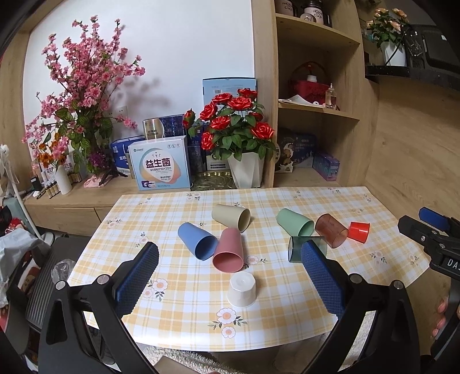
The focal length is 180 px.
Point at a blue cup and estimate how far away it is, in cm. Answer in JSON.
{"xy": [197, 242], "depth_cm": 39.7}
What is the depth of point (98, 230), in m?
0.510
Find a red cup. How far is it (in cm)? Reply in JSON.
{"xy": [358, 232], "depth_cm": 41.9}
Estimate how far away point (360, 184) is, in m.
0.743
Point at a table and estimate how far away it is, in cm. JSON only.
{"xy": [287, 316], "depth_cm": 28.2}
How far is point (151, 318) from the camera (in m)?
0.275
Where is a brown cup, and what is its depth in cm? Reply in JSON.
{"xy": [331, 234], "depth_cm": 42.2}
